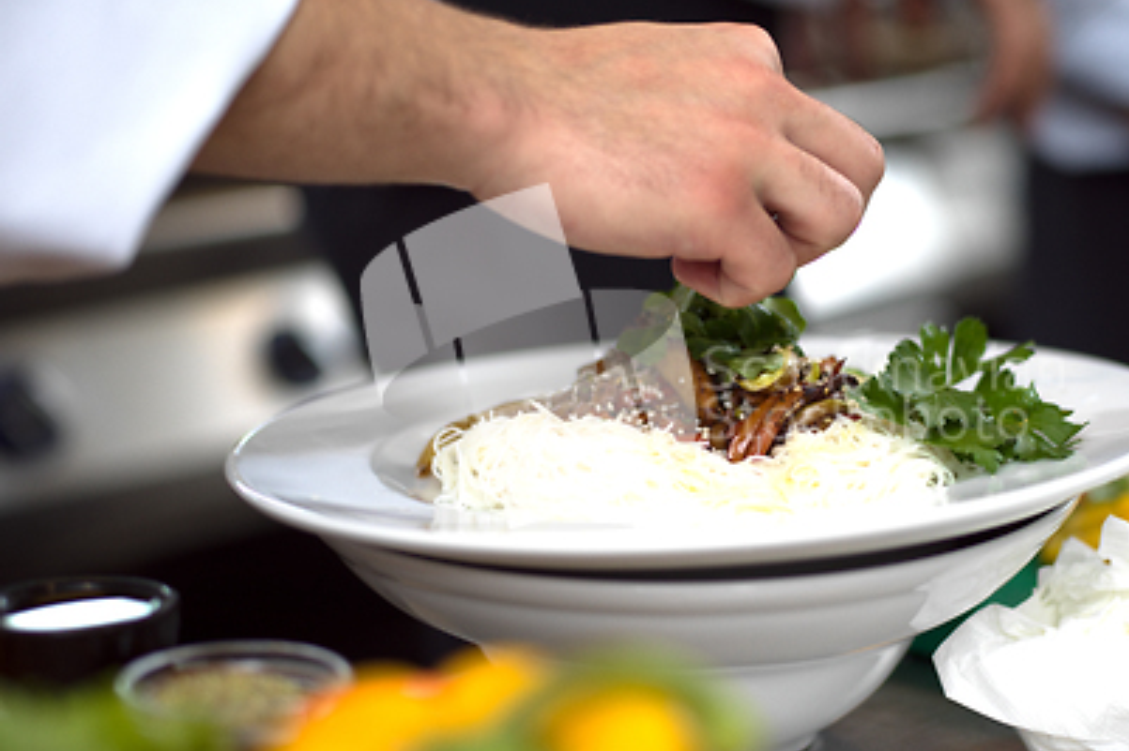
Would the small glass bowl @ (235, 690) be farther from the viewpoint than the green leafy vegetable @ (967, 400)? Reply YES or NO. NO.
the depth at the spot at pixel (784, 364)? 0.781 m.
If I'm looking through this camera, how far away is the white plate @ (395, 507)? 0.685 m.
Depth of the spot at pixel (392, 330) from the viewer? 0.801 m.
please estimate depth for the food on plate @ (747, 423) 0.761 m.
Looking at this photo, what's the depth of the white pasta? 0.715 m.
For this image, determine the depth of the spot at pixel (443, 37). 0.751 m.
